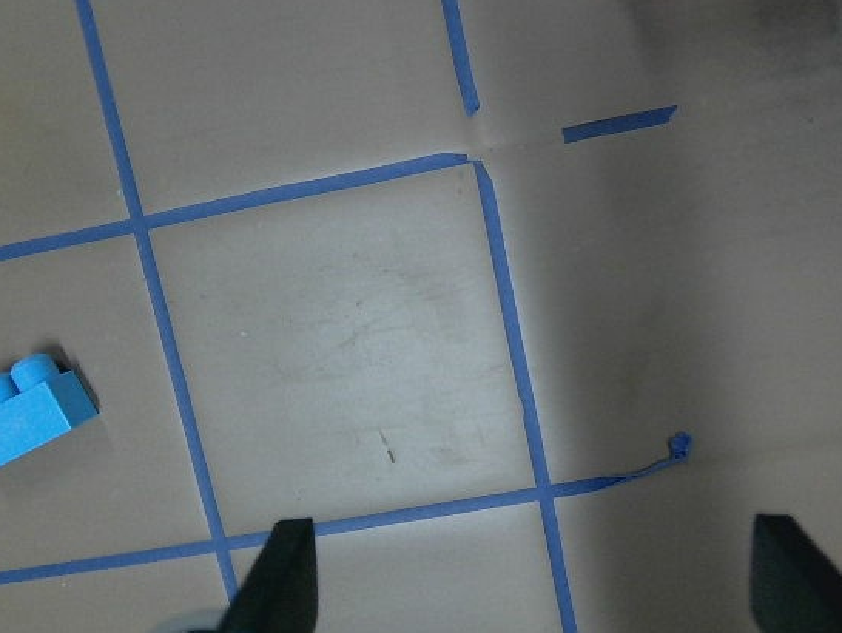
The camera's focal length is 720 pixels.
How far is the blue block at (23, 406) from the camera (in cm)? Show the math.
Actual size ≈ 5.9 cm
Edge pixels: (5, 372), (44, 445)
Size in the image = sqrt((44 - 5)^2 + (445 - 372)^2) = 83 px
Depth = focal length * actual size / size in the image = 720 * 5.9 / 83 = 51.2 cm
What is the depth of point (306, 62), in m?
0.47
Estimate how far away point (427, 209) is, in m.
0.48
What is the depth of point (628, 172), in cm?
46.5
